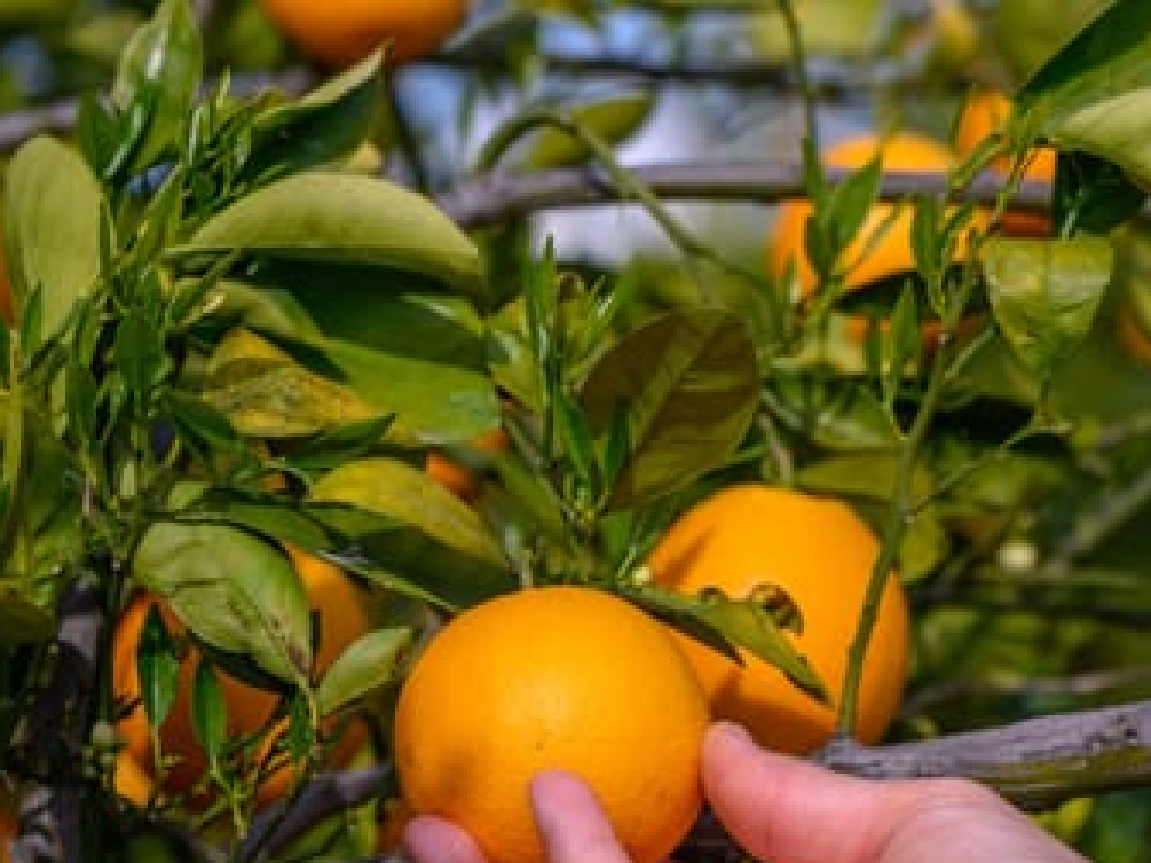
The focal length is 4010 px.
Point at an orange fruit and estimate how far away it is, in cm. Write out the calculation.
Position in the image: (551, 723)
Opposite edges: (396, 720), (702, 730)
Span in the image = sqrt((702 - 396)^2 + (730 - 720)^2) = 306 px
Real span ≈ 7.1 cm
Depth = focal length * real span / span in the image = 4010 * 7.1 / 306 = 93.0 cm
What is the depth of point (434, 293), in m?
1.01
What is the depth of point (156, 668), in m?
0.95
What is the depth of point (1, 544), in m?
0.88
